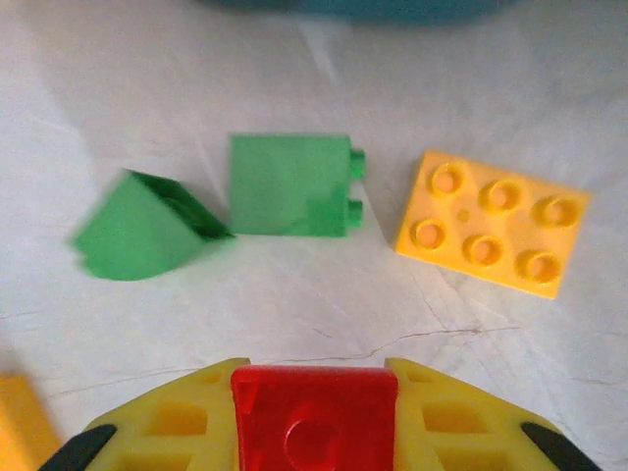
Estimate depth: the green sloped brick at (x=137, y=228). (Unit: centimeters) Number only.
10.9
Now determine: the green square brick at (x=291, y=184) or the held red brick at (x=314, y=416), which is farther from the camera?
green square brick
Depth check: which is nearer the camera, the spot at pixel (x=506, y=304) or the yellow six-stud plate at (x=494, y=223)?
yellow six-stud plate at (x=494, y=223)
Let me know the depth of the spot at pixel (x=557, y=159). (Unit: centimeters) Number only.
12.5
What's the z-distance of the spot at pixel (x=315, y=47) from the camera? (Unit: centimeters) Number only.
13.2
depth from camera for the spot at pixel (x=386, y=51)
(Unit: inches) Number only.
5.1
